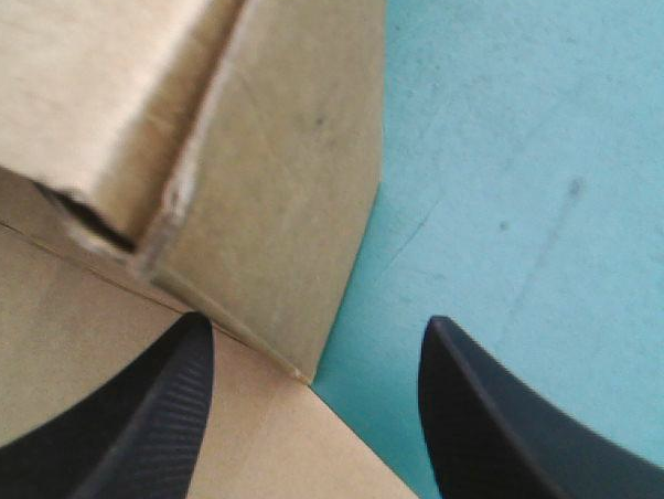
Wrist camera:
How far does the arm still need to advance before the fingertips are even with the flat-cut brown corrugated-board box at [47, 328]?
0.124 metres
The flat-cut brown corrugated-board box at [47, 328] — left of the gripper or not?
Yes
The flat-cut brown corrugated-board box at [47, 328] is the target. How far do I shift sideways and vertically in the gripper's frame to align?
0.128 metres to the left; 0.074 metres down
